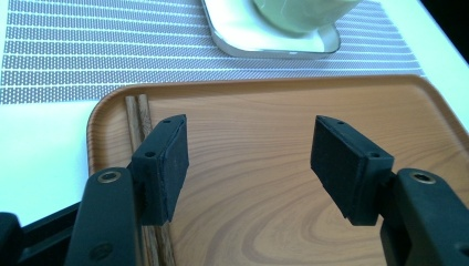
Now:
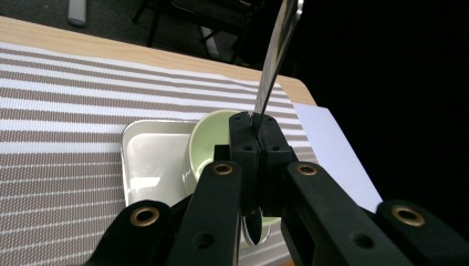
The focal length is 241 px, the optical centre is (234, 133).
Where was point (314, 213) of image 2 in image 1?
on the gripper
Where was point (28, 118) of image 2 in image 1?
out of view
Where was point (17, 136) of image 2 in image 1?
out of view
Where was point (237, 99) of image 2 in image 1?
out of view
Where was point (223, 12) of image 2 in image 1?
out of view
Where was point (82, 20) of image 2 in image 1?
out of view
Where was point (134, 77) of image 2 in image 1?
out of view
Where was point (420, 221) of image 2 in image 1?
on the gripper
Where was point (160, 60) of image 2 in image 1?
out of view
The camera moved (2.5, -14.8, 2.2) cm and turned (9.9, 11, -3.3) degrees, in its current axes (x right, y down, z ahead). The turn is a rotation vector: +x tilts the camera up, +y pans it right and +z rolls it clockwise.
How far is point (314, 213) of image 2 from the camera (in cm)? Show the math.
Same point in image 1: it moves with the camera, so can't triangulate
Estimated depth: about 5.8 cm
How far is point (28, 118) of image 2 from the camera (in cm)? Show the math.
Same point in image 1: out of view, so can't triangulate
Estimated depth: about 21.4 cm
